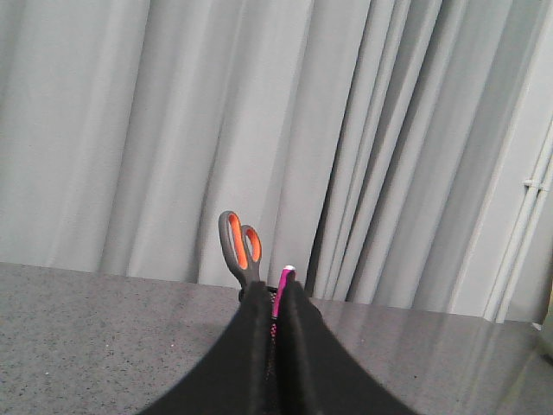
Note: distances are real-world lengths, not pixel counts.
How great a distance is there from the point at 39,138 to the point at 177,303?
0.962 feet

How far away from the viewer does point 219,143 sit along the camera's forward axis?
0.711 m

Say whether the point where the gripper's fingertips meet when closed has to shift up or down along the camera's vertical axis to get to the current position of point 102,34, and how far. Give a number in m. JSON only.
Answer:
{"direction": "up", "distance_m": 0.239}

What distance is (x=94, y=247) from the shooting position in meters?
0.628

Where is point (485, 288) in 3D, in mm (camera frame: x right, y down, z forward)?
(508, 239, 1049)

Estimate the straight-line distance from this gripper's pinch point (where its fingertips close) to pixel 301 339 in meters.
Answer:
0.034

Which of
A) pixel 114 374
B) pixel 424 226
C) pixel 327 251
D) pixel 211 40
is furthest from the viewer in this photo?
pixel 424 226

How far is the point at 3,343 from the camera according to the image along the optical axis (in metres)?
0.404

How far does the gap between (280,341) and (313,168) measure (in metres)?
0.703

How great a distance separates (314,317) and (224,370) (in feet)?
0.086

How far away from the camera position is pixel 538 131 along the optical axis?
3.358 ft

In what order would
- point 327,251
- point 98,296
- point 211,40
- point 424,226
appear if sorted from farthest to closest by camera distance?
point 424,226 → point 327,251 → point 211,40 → point 98,296

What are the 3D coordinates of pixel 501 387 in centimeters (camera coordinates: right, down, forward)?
(34.0, 29.8, 65.0)

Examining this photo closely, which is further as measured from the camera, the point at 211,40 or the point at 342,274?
the point at 342,274

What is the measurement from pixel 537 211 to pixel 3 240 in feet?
3.669

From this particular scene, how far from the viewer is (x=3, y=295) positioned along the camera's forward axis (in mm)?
491

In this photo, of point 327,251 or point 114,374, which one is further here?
point 327,251

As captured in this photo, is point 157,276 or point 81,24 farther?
point 157,276

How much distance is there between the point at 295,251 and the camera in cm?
81.8

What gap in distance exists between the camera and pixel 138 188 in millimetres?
652

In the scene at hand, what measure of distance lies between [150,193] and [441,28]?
641mm

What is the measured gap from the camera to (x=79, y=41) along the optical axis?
1.866 ft

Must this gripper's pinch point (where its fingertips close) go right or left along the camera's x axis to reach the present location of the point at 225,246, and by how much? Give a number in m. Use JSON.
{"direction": "left", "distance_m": 0.053}

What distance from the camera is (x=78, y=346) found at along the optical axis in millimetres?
436

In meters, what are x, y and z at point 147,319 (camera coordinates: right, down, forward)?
(-0.162, 0.161, 0.534)

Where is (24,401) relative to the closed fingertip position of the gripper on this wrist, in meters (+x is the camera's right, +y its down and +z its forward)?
(-0.199, 0.134, 0.223)

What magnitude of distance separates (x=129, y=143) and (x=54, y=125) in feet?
0.334
